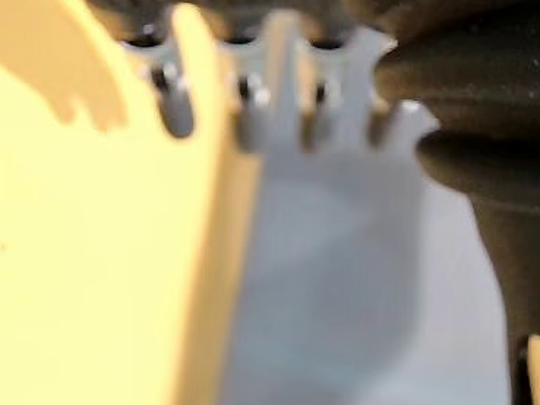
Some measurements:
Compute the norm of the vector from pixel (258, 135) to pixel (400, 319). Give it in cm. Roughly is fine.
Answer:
57 centimeters
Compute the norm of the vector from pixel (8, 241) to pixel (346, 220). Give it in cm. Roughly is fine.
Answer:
58 centimeters
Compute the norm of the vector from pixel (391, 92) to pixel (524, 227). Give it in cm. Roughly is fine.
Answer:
3 centimeters
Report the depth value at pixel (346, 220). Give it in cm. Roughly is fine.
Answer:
Close to 68 centimeters.
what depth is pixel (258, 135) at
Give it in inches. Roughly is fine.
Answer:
Its depth is about 6 inches.
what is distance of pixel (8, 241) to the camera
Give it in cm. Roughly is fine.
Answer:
14 centimeters, roughly.
